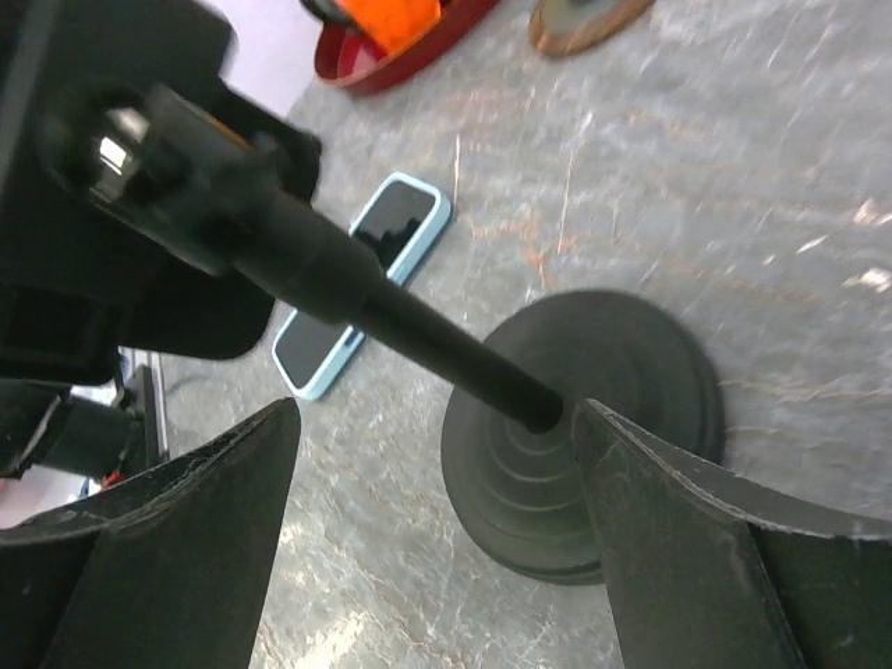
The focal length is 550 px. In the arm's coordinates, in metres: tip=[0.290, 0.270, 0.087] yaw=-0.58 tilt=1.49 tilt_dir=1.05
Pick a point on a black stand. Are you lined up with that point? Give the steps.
Black stand: pixel (627, 404)
Where the gripper would land if lowered vertically: (436, 411)
Gap right in the image ~ 0.031 m
Gap up in the image ~ 0.018 m
Image right, in the arm's axes = (cos(yaw), sin(yaw)) = (cos(-0.58), sin(-0.58)) = (0.836, -0.548)
Image up, in the arm's axes = (-sin(yaw), cos(yaw)) = (0.548, 0.836)
Move = gap right * image right + gap up * image up = 0.031 * (0.836, -0.548) + 0.018 * (0.548, 0.836) = (0.036, -0.002) m
Target = tip + move = (0.290, 0.270) + (0.036, -0.002) = (0.326, 0.268) m
Distance to move = sqrt(0.036**2 + (-0.002)**2) = 0.036 m
Lined up (within 0.02 m)? 0.036 >= 0.02, so no
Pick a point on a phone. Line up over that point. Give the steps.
Phone: pixel (402, 225)
Where the gripper would land if lowered vertically: (436, 411)
Gap right in the image ~ -0.080 m
Gap up in the image ~ 0.177 m
Image right, in the arm's axes = (cos(yaw), sin(yaw)) = (cos(-0.58), sin(-0.58)) = (0.836, -0.548)
Image up, in the arm's axes = (-sin(yaw), cos(yaw)) = (0.548, 0.836)
Move = gap right * image right + gap up * image up = -0.080 * (0.836, -0.548) + 0.177 * (0.548, 0.836) = (0.030, 0.192) m
Target = tip + move = (0.290, 0.270) + (0.030, 0.192) = (0.320, 0.462) m
Distance to move = sqrt(0.030**2 + 0.192**2) = 0.194 m
Lined up before moving (within 0.02 m)? 0.194 >= 0.02, so no
